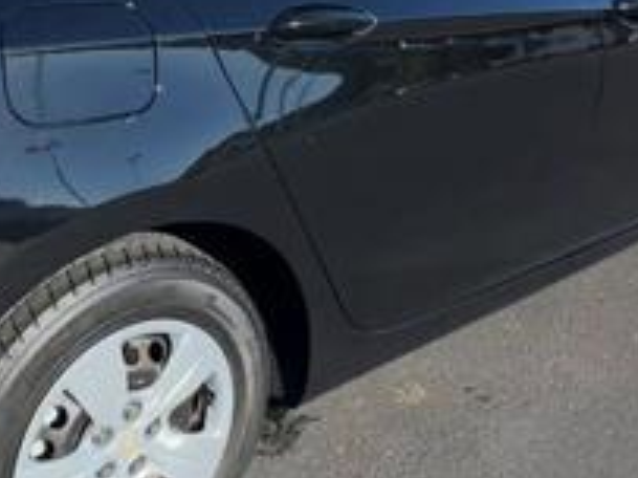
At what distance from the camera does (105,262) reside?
2.03 metres

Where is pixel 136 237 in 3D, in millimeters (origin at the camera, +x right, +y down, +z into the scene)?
(-323, -2, 2087)

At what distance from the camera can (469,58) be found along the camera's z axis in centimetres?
265

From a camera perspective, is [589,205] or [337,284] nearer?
[337,284]

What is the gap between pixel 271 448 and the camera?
2.86m

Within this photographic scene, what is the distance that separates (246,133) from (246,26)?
0.19m

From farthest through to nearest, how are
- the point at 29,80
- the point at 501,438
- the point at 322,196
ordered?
the point at 501,438
the point at 322,196
the point at 29,80

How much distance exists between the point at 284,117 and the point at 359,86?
22cm

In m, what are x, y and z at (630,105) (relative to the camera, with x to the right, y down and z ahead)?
(0.79, -0.35, 3.25)

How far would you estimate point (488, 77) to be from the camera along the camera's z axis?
8.91 feet

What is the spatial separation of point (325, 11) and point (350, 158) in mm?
301

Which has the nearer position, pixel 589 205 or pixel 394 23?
pixel 394 23

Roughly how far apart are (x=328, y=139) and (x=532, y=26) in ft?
2.43

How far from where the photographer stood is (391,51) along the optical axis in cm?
244

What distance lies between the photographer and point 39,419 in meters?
2.01

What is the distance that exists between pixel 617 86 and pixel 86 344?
1.71m

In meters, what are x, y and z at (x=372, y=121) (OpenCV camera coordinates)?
(0.10, -0.24, 2.43)

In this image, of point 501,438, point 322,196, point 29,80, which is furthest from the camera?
point 501,438

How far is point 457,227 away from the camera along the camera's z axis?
2791mm

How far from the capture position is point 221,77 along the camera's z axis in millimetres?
2104

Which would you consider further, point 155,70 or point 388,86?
point 388,86

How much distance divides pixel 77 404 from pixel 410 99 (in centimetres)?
95

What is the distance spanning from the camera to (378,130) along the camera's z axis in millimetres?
2450
